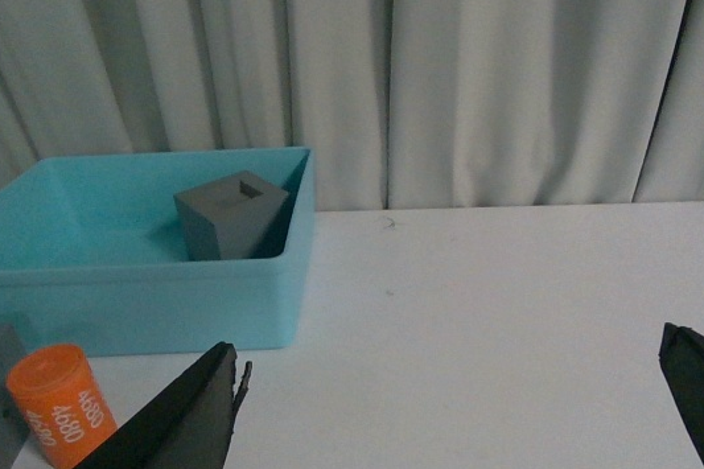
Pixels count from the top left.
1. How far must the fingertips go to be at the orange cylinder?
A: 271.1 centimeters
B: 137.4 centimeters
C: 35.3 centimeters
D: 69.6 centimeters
C: 35.3 centimeters
